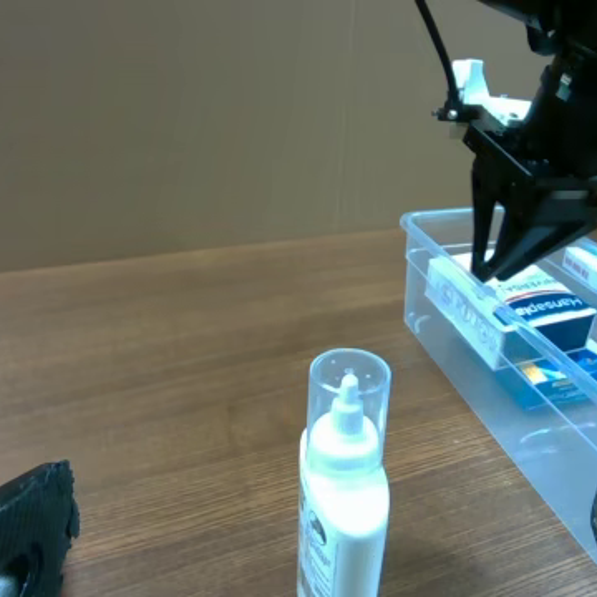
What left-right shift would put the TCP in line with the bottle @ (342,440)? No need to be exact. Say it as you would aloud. right by two millimetres
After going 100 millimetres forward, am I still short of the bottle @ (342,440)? no
